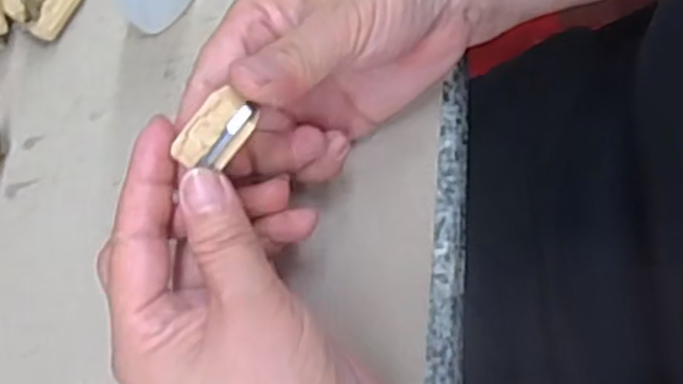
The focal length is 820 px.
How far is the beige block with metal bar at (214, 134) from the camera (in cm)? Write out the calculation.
Edges: (242, 98), (183, 169)
True span: about 3.0 cm
Span in the image = sqrt((242 - 183)^2 + (169 - 98)^2) = 92 px
Distance = focal length * true span / span in the image = 820 * 3.0 / 92 = 26.7 cm
